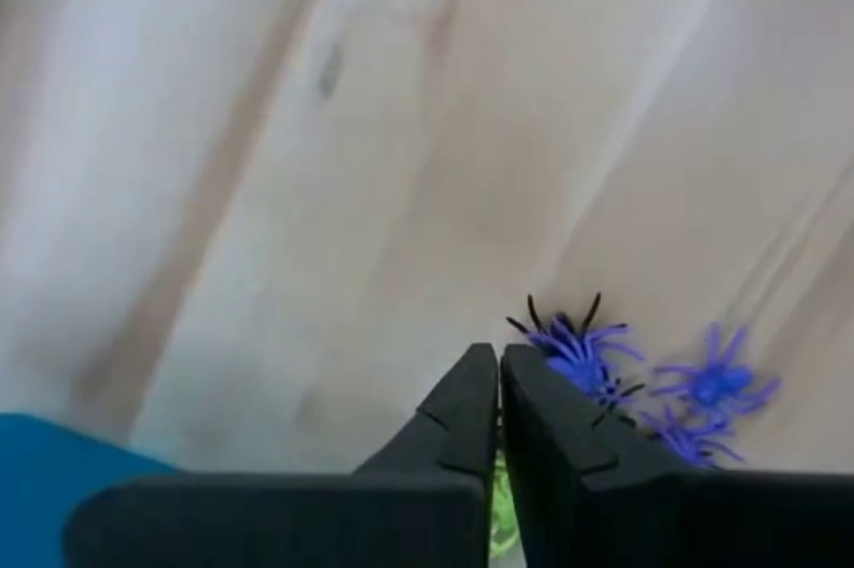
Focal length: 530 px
Which way, up or down in the wrist camera picture, should the jaws move so they point straight at the purple spider @ column 689, row 443? Tell me briefly.
Move the hand down.
Tell me the along-axis distance from the gripper's tips to the purple spider @ column 689, row 443. Tell me briefly.
That'd be 1.1 inches.
right shift needed to reach the purple spider @ column 689, row 443?
Yes.
